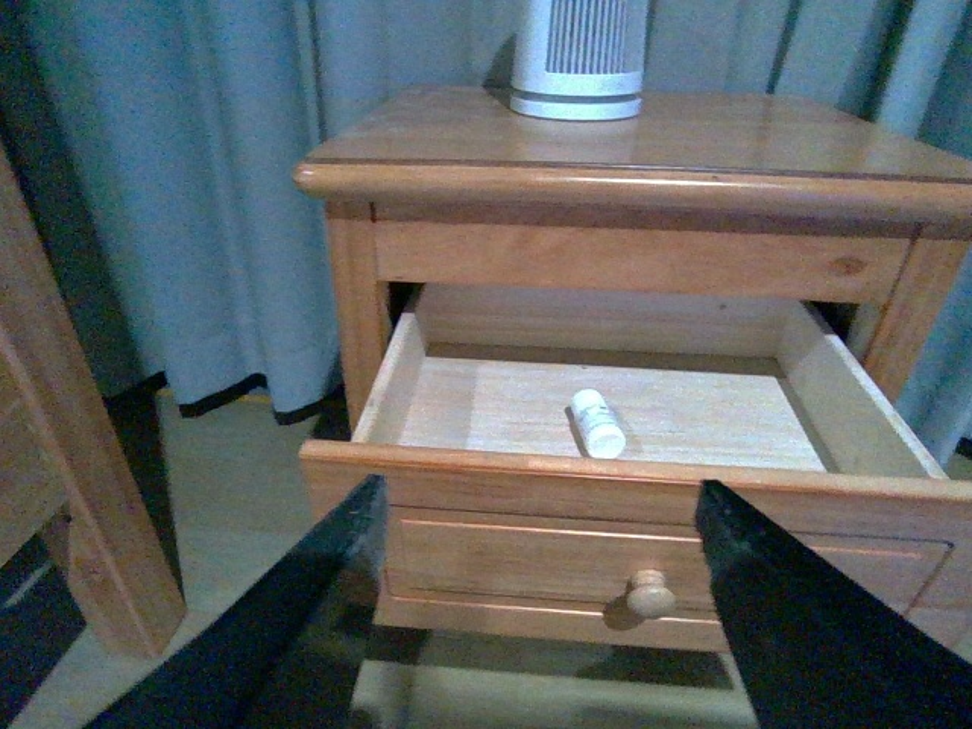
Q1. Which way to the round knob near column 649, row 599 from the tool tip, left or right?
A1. right

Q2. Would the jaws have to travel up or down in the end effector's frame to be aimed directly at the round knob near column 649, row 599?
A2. down

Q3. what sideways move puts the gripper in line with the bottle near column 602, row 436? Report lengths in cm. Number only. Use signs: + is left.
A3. -7.4

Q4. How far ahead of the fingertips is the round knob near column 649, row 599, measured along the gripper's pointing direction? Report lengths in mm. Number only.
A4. 134

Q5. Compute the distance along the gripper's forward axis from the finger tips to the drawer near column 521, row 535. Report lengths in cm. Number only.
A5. 15.3

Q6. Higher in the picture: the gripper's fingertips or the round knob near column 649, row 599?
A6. the gripper's fingertips

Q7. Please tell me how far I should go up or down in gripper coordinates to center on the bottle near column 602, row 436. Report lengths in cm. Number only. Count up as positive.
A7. -18.3

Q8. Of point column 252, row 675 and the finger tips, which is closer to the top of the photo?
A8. the finger tips

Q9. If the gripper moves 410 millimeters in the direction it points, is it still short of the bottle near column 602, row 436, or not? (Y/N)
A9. N

